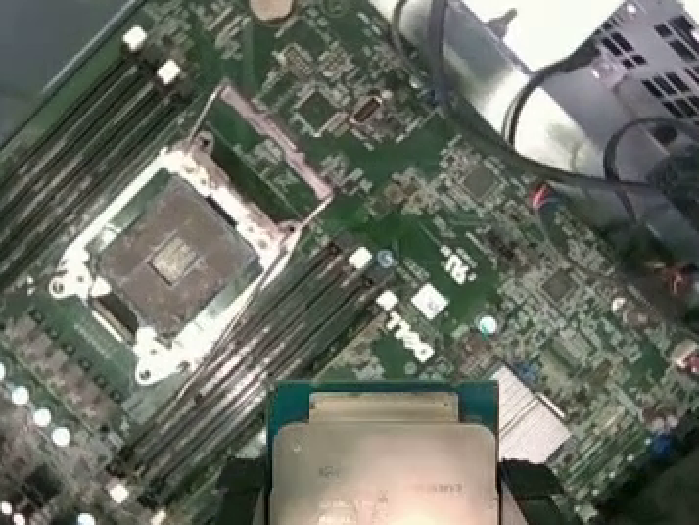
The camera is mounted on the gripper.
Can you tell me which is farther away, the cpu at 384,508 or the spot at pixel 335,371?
The spot at pixel 335,371
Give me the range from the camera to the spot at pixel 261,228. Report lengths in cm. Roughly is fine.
34 centimetres
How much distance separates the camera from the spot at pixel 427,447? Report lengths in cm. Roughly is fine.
15 centimetres
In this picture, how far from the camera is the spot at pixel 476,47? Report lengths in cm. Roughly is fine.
35 centimetres
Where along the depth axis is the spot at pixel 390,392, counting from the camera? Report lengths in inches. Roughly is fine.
6 inches
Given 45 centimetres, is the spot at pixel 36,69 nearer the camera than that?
Yes
